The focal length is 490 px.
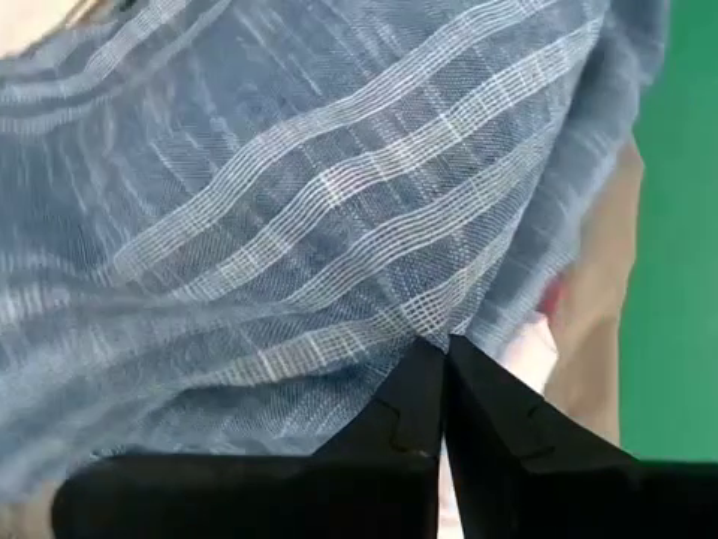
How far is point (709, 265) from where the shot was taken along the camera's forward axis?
22.6 cm

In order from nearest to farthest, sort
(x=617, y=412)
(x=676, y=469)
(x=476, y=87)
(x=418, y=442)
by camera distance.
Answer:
(x=676, y=469), (x=418, y=442), (x=476, y=87), (x=617, y=412)

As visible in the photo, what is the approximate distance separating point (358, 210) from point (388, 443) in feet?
0.19

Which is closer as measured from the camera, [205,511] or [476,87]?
[205,511]

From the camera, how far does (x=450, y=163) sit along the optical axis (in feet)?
0.36

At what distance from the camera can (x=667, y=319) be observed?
0.743 feet

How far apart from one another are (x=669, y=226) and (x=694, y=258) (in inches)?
0.79

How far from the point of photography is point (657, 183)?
0.740ft

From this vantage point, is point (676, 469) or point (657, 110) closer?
point (676, 469)

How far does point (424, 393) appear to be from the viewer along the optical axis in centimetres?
7.6

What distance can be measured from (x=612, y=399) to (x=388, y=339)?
5.26 inches

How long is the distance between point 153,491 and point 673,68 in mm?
275

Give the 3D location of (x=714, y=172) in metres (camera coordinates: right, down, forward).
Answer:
(0.172, -0.047, 0.225)

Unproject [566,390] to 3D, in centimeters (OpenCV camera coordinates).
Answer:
(8.3, 4.8, 19.0)

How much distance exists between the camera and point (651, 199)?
0.740 feet

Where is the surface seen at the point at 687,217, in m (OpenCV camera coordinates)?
(0.159, -0.025, 0.226)

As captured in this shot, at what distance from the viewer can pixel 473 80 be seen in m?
0.11

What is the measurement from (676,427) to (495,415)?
0.717 ft

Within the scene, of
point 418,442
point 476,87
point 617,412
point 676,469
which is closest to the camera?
point 676,469

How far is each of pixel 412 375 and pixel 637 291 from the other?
191mm

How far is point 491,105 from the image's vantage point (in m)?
0.11

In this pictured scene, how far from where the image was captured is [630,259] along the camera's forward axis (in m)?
0.20

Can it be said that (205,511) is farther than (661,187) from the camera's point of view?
No
